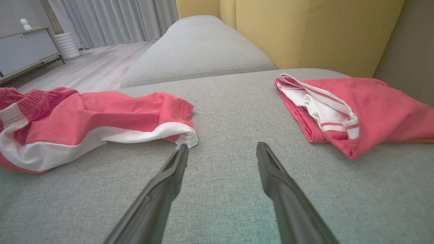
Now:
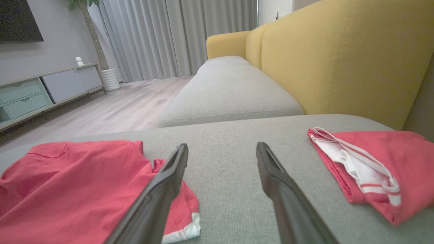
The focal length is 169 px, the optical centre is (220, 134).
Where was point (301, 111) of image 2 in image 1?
[273, 67]
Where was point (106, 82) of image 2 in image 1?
[62, 49]
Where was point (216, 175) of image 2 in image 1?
hidden
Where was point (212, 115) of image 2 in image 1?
[179, 75]
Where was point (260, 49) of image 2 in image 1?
[235, 6]
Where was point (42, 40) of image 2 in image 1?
out of view
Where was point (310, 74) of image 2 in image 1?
[283, 27]
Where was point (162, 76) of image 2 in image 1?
[129, 41]
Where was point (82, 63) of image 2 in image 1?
[29, 27]
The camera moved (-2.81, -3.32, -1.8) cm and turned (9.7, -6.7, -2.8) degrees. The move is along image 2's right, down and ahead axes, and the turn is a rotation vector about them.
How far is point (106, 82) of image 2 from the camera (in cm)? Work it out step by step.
Same point in image 1: (62, 49)
Lens distortion: too large to triangulate
Depth: about 287.2 cm
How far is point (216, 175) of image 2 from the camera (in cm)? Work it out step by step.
Same point in image 1: hidden, so can't triangulate
Depth: about 25.0 cm
